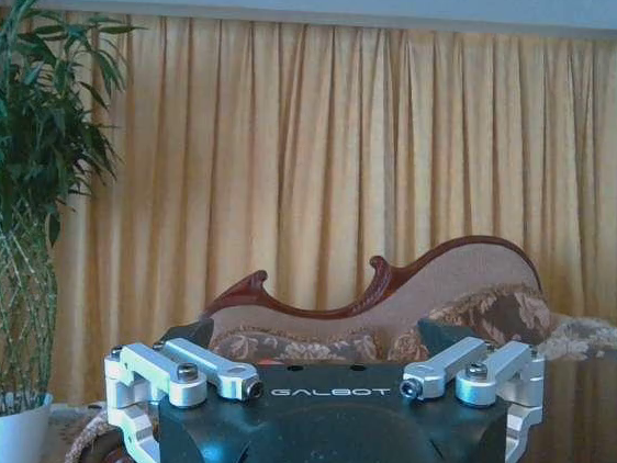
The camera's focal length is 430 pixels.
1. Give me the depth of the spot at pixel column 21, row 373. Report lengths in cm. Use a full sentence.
Along the camera's viewing axis, the spot at pixel column 21, row 373 is 178.7 cm out.
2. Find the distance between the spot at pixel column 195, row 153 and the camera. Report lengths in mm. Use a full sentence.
The spot at pixel column 195, row 153 sits 2532 mm from the camera.
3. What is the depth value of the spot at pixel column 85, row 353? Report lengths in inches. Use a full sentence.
From the viewpoint of this photo, the spot at pixel column 85, row 353 is 94.9 in away.
